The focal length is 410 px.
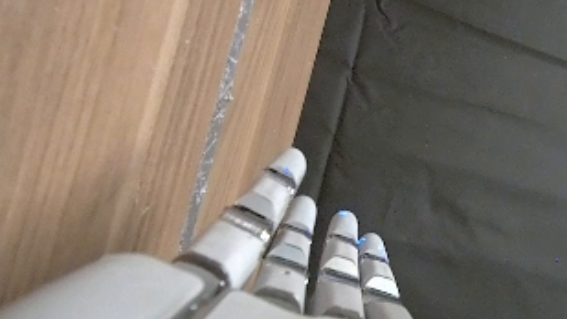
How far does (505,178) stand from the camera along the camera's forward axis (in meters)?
0.498

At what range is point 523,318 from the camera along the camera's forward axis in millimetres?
468

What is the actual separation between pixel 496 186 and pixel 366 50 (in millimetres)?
241

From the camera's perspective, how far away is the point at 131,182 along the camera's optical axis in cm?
22.9

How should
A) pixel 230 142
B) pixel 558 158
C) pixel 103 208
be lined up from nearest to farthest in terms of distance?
pixel 103 208
pixel 230 142
pixel 558 158

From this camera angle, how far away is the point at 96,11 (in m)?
0.184

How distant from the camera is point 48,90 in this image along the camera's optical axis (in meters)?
0.171

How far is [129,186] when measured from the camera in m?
0.229

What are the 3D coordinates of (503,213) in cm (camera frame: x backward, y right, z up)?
(-49.2, 29.1, -6.3)

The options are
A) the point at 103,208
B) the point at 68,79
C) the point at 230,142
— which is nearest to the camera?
the point at 68,79

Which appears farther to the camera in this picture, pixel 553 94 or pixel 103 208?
pixel 553 94

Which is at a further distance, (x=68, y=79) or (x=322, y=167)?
(x=322, y=167)

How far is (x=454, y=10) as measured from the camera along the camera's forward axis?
21.33 inches

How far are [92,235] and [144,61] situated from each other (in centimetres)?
7.5

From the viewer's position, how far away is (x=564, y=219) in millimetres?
474

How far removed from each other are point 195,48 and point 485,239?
413 millimetres

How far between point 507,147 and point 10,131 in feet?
1.674

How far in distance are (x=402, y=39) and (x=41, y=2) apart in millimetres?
464

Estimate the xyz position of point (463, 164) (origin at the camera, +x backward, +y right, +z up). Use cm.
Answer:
(-51.2, 23.8, -0.2)

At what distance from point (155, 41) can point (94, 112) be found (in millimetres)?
47

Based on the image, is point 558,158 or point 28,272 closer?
point 28,272

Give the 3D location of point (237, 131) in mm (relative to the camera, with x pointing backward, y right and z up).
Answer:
(-352, -31, 19)

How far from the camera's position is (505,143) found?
1.654ft
